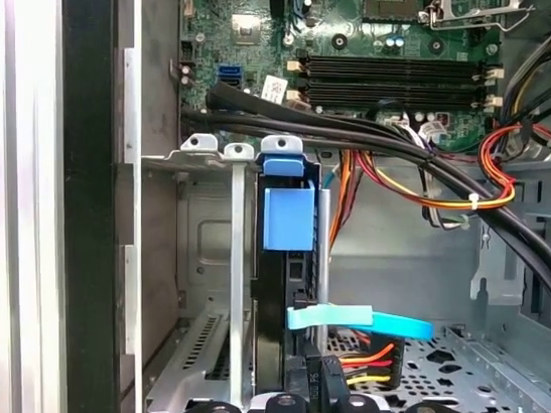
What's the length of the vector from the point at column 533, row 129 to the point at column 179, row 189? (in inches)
10.2 in.

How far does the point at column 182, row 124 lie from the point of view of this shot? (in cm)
29.7 cm.

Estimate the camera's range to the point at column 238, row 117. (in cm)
24.1 cm.

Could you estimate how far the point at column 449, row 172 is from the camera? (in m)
0.240 m.

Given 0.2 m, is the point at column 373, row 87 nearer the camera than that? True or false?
False.

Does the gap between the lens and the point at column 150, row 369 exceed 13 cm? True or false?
True.

